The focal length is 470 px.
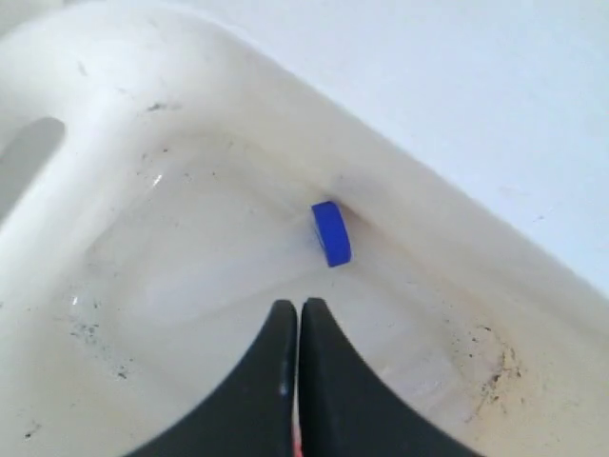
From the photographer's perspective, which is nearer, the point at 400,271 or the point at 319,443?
the point at 319,443

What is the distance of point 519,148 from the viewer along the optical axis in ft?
0.88

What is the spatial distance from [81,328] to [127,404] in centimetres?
4.9

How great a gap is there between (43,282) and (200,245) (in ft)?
0.26

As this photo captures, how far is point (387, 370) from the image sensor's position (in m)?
0.26

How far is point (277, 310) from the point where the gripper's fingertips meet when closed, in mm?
15

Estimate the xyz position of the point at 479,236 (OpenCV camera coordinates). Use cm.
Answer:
(10.0, 1.6, 26.7)

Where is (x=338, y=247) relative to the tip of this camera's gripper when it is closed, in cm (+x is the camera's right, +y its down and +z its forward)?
(1.9, -1.1, 13.0)

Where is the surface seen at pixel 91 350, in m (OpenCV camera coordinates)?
(-0.117, 0.079, 0.263)

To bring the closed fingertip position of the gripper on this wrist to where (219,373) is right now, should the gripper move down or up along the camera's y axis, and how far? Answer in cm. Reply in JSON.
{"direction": "down", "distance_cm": 6.1}

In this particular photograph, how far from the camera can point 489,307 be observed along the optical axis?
26.3cm

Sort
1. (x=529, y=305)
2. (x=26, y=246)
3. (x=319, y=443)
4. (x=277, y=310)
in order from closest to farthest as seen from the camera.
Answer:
(x=319, y=443), (x=277, y=310), (x=26, y=246), (x=529, y=305)

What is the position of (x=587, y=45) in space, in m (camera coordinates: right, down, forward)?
(0.162, -0.093, 0.270)

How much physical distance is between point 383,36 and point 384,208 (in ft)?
0.32

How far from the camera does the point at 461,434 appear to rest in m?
0.26

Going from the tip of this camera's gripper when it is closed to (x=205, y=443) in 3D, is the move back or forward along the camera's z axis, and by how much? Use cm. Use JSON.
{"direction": "back", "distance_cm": 5.9}

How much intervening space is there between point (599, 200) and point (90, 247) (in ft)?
0.94

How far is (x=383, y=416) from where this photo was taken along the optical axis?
0.07m

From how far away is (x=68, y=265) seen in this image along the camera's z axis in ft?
0.83

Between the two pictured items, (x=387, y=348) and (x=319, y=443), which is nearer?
(x=319, y=443)

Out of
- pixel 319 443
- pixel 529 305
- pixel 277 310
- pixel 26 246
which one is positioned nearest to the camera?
pixel 319 443

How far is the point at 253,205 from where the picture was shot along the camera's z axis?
268 millimetres

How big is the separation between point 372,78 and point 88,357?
0.733ft

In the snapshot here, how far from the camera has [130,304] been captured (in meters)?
0.27

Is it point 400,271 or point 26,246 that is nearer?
point 26,246

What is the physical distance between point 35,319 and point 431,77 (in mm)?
250

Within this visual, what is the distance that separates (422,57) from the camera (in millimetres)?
269
